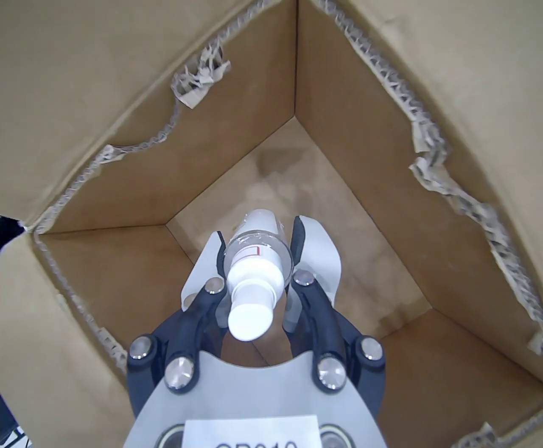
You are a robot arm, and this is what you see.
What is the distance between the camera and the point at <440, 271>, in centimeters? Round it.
Roughly 16 centimeters.
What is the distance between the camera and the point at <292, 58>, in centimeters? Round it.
Roughly 15 centimeters.
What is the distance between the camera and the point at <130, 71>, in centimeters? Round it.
Roughly 10 centimeters.
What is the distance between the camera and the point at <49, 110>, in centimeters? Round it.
Roughly 10 centimeters.
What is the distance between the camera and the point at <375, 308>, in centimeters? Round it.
Roughly 25 centimeters.
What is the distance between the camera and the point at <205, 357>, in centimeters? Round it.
Roughly 6 centimeters.
